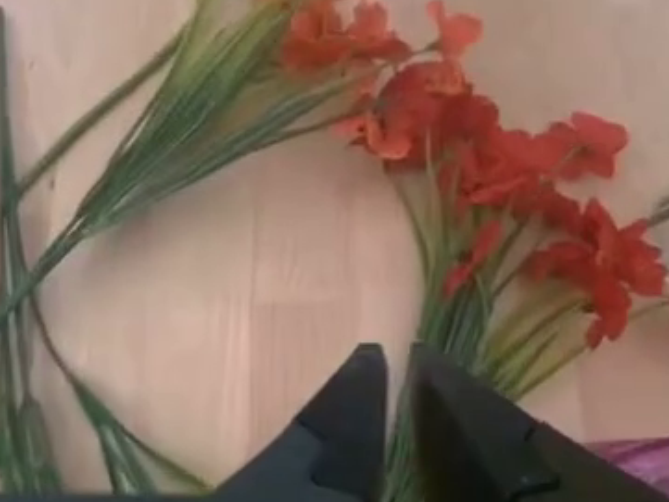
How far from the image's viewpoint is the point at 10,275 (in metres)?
0.259

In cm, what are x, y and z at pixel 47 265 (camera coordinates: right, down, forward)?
(-12.2, 0.6, 25.3)

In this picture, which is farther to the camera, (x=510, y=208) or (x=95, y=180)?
(x=95, y=180)

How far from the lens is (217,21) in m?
0.308

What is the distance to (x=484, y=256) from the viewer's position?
0.820 feet

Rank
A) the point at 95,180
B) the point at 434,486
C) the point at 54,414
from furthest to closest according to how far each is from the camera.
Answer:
the point at 95,180
the point at 54,414
the point at 434,486

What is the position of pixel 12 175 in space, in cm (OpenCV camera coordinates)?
(-15.0, -3.5, 27.8)

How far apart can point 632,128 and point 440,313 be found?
148 mm

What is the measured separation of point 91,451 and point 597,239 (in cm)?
22.6

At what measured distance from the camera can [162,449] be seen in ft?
0.798

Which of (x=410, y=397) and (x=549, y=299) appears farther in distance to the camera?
(x=549, y=299)

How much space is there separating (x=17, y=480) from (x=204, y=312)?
0.323ft

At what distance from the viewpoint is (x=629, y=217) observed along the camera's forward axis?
0.936ft

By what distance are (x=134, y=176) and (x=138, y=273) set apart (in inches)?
1.68

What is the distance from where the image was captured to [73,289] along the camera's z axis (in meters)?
0.263

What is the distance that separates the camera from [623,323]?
0.808 ft

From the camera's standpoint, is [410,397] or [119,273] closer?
[410,397]

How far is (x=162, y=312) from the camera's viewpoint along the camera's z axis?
26.2 cm

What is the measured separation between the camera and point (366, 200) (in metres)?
0.282

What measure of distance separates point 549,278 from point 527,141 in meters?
0.061

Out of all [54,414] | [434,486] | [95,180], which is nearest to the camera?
[434,486]

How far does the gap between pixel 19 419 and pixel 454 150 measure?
0.691ft

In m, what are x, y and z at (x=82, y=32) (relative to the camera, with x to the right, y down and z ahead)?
(-0.129, -0.111, 0.307)
